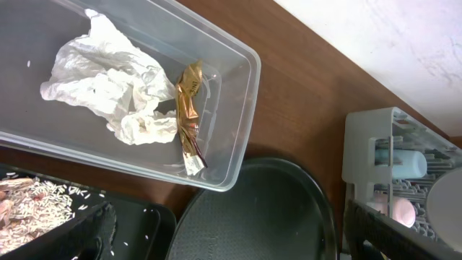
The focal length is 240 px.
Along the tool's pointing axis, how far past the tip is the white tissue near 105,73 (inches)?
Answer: 7.6 inches
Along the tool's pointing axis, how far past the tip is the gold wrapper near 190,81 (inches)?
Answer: 10.0 inches
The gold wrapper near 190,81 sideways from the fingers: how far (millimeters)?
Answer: 58 millimeters to the left
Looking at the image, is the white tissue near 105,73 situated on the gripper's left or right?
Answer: left
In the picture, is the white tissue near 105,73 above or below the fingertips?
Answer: above
